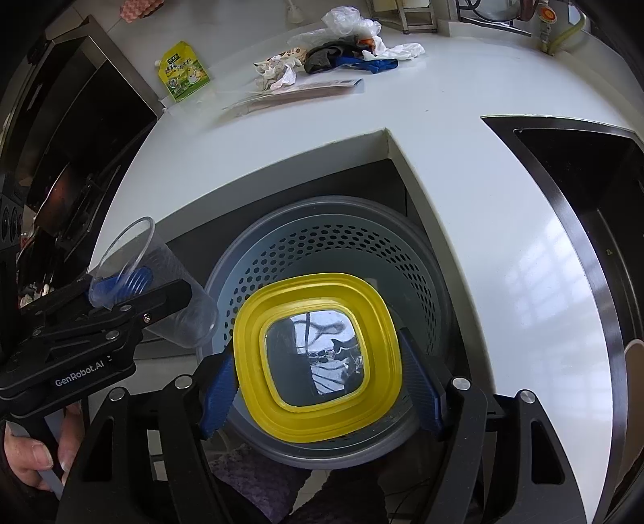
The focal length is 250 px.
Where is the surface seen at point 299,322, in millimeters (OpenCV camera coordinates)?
(-11, 22, 115)

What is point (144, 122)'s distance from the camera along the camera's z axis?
0.49 m

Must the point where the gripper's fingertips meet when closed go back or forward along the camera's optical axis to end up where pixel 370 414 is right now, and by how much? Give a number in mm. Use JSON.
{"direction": "back", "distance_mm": 34}

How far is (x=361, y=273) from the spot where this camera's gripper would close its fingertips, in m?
0.24

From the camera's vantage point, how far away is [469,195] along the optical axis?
0.444ft

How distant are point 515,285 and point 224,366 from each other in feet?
0.49

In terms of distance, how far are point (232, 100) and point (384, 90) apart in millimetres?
267

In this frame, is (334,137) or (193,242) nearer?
(334,137)

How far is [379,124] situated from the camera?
185 mm

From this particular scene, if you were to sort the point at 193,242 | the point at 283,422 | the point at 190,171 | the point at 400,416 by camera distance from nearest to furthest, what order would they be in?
the point at 283,422, the point at 400,416, the point at 190,171, the point at 193,242

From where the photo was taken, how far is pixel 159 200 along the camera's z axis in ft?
0.83

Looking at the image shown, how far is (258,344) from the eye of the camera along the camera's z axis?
0.10m

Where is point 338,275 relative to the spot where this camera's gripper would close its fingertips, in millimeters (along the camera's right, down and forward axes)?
(6, -36, -11)

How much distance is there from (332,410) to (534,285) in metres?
0.13

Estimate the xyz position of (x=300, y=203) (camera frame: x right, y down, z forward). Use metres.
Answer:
(-0.024, -0.077, 0.257)

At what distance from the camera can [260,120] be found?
0.815ft

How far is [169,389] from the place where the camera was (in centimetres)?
6.5

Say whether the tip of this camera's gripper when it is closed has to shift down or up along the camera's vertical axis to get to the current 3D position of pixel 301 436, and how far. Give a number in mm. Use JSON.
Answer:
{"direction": "down", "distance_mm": 32}

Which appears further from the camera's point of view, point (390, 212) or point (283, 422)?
point (390, 212)

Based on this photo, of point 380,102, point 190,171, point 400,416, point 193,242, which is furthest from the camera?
point 193,242

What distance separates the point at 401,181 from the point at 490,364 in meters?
0.20

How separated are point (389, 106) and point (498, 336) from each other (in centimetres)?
21.8

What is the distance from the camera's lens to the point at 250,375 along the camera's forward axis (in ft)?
0.32

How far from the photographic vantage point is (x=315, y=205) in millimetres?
253

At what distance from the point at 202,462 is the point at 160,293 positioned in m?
0.10

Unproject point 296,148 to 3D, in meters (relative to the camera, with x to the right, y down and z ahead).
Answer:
(-0.024, -0.114, 0.201)
